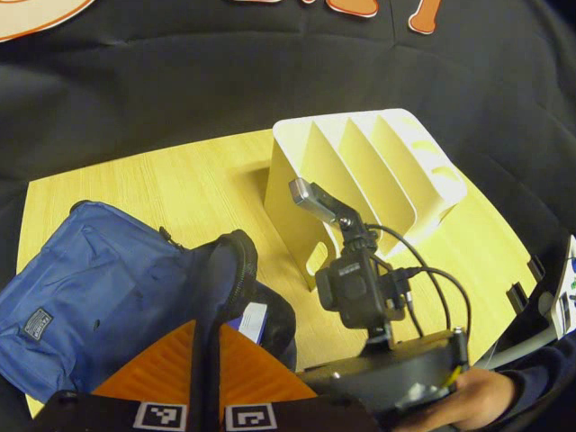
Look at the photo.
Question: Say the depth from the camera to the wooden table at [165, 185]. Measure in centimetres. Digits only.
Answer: 53.2

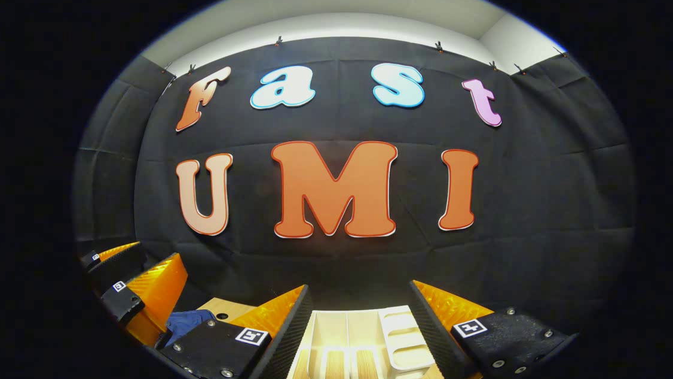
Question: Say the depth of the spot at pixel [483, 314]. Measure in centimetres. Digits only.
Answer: 5.9

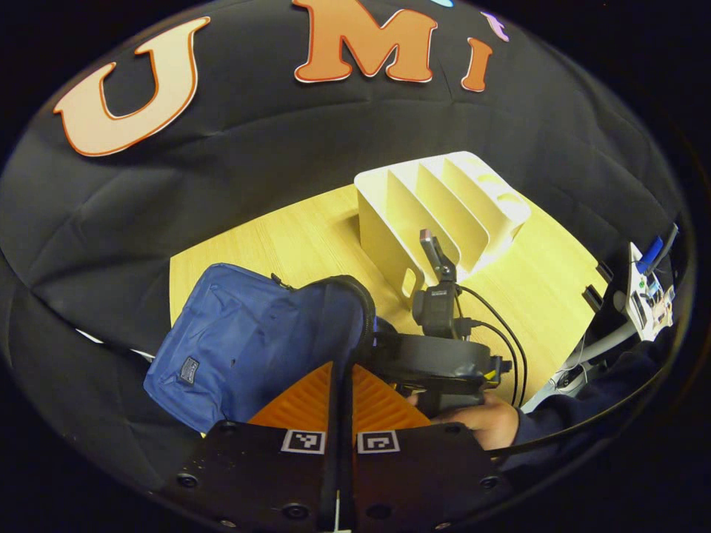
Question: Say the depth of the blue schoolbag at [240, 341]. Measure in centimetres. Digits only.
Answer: 31.2

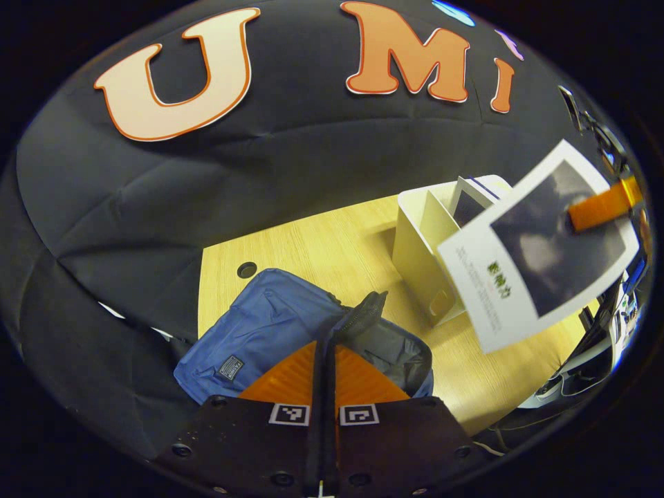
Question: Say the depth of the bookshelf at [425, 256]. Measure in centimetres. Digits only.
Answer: 36.5

